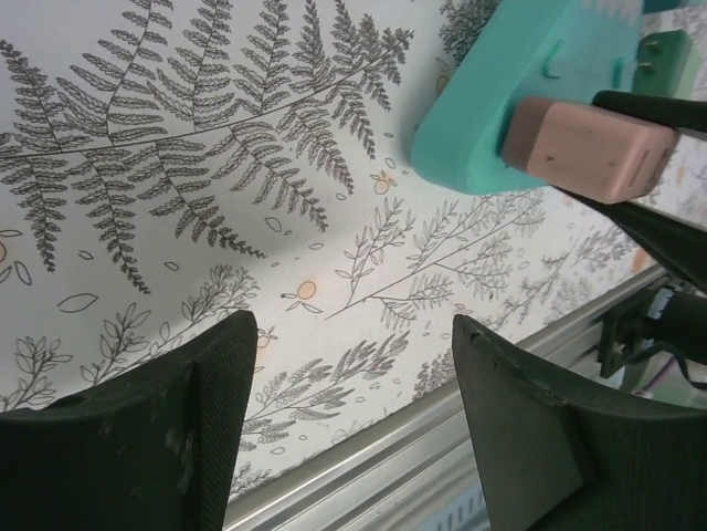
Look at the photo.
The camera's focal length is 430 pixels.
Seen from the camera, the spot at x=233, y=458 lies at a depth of 12.2 cm.
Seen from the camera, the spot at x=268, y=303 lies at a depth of 17.5 cm.
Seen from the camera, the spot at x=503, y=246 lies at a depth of 26.1 cm.
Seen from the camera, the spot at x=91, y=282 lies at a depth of 13.5 cm.
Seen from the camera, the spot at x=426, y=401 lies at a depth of 25.8 cm.
